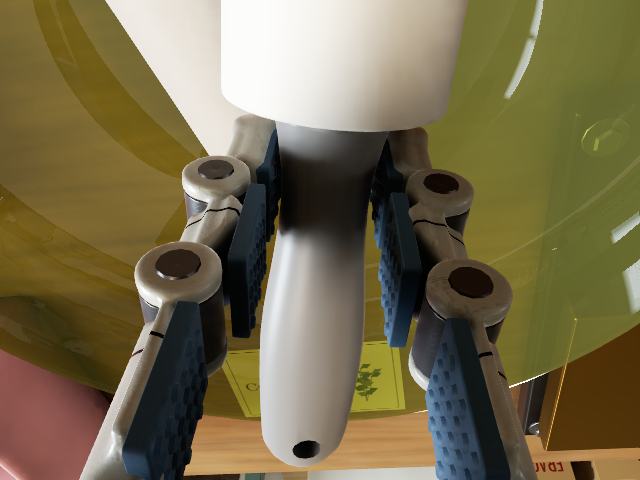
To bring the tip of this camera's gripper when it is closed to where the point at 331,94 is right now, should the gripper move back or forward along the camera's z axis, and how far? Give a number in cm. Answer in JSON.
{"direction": "back", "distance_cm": 3.6}

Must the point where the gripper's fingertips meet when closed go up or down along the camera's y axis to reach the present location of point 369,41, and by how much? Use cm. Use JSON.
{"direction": "up", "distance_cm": 2.3}

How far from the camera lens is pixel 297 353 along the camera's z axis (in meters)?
0.152

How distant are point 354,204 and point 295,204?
0.047ft

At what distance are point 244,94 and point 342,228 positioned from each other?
4.2 centimetres

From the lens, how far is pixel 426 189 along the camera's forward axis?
0.393 feet

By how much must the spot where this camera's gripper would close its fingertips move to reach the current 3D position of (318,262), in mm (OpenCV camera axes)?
(-2, 18, 0)

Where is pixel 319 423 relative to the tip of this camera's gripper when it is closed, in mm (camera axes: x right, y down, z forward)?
(-2, 68, 26)

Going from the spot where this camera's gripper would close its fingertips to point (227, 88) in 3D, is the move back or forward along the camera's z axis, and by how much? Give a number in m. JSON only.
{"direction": "back", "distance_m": 0.023}

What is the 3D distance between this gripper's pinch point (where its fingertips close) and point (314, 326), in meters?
0.037

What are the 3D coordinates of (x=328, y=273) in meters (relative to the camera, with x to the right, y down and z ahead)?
(0.002, 0.009, 0.141)

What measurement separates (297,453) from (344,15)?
0.133 meters

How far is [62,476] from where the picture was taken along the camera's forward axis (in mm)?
378

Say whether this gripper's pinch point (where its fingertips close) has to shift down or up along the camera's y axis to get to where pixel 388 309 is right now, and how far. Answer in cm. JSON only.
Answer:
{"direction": "down", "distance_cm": 2.6}

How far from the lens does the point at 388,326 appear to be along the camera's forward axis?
0.372 feet

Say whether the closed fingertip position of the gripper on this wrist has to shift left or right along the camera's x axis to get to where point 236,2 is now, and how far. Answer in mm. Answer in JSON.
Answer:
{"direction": "left", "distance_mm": 18}

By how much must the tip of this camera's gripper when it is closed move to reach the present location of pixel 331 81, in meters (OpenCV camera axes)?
(0.000, -0.017, -0.038)

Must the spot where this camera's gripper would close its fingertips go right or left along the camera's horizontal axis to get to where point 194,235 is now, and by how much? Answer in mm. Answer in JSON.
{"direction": "left", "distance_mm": 27}

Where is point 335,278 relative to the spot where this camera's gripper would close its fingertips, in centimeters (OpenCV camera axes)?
(0.2, 2.2, 0.3)

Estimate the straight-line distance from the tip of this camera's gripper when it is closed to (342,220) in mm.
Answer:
10
